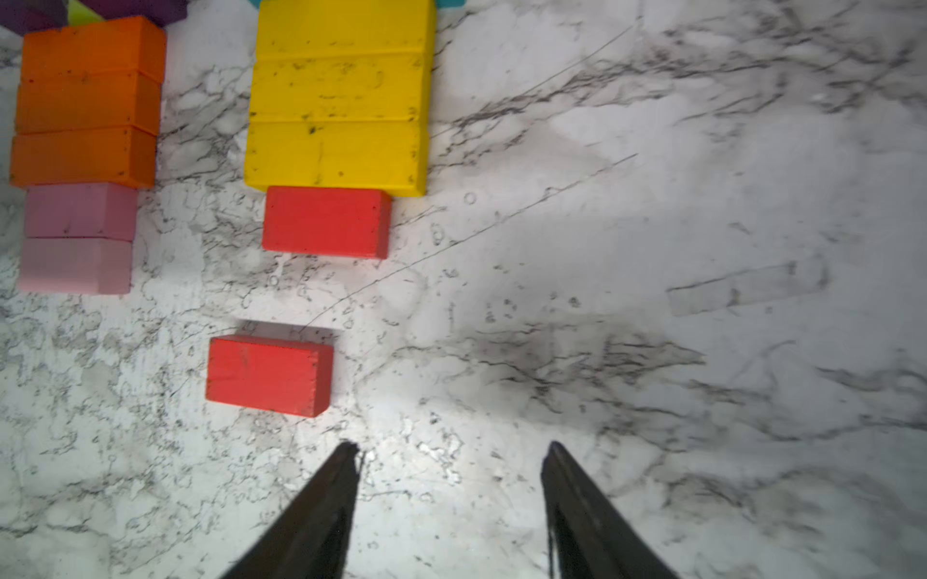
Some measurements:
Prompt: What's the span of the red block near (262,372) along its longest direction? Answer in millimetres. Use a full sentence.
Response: Tip to tip, the red block near (262,372) measures about 63 millimetres.

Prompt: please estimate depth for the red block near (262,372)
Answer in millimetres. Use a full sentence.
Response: The depth at the red block near (262,372) is 159 millimetres.

